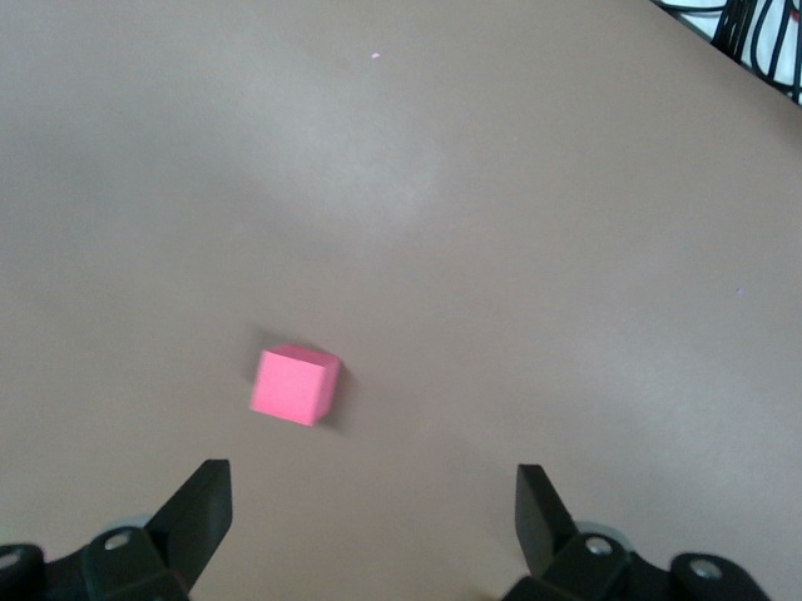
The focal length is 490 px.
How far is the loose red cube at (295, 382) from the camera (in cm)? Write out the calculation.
Real size ~ 7.4 cm
Edge pixels: (285, 420), (305, 347)
Apparent size = sqrt((305 - 285)**2 + (420 - 347)**2) = 76 px
Depth = focal length * real size / apparent size = 490 * 7.4 / 76 = 47.7 cm
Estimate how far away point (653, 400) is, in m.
0.472
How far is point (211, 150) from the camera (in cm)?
51.9
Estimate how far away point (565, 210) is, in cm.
47.4
